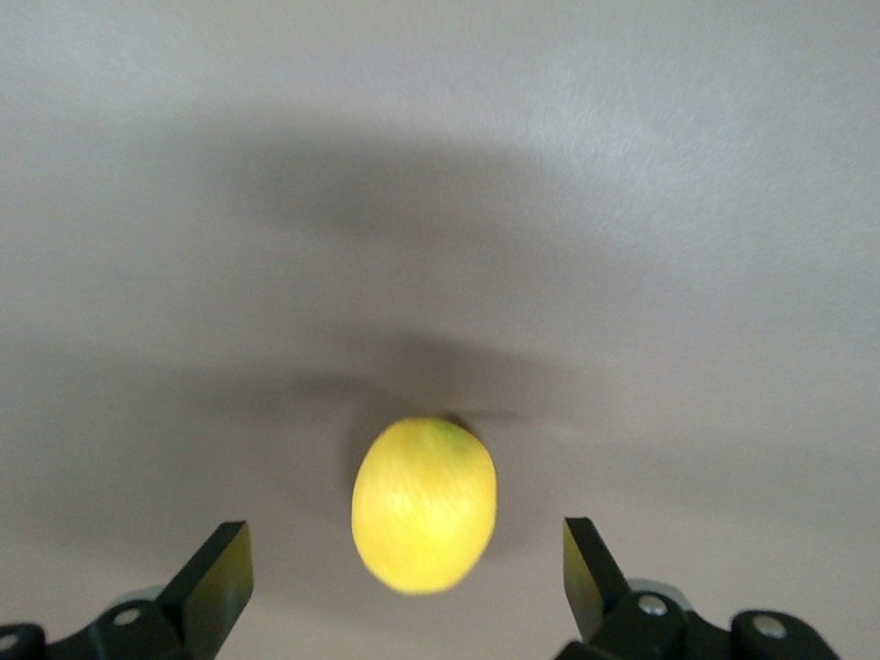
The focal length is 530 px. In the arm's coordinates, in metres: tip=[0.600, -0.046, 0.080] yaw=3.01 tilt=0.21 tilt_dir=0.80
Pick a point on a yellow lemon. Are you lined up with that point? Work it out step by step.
Yellow lemon: at (424, 505)
Where the gripper would land: (426, 460)
Error right in the picture ≈ 0.001 m
Error up in the picture ≈ -0.013 m
Picture right, in the arm's axes = (cos(yaw), sin(yaw)) = (cos(3.01), sin(3.01)) = (-0.991, 0.131)
Picture up, in the arm's axes = (-sin(yaw), cos(yaw)) = (-0.131, -0.991)
Move = error right × picture right + error up × picture up = 0.001 × (-0.991, 0.131) + (-0.013) × (-0.131, -0.991) = (0.001, 0.013) m
New position = tip + move = (0.600, -0.046) + (0.001, 0.013) = (0.601, -0.033) m
Distance to move = √(0.001² + 0.013²) = 0.013 m
Lined up (within 0.02 m)? 0.013 < 0.02, so yes
